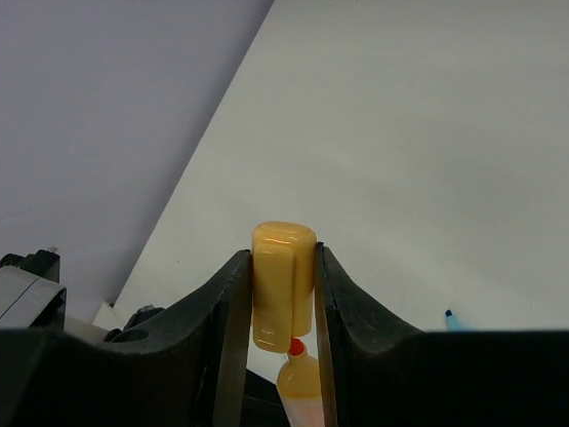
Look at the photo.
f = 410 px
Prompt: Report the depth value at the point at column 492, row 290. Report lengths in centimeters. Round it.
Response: around 30 cm

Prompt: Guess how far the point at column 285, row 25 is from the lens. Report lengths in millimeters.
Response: around 620 mm

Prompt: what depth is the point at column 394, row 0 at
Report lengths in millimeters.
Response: around 484 mm

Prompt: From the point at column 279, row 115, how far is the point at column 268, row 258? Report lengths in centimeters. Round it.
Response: around 44 cm

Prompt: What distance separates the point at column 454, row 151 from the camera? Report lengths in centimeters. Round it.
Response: around 36 cm

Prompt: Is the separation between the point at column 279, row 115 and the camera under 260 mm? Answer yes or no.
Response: no

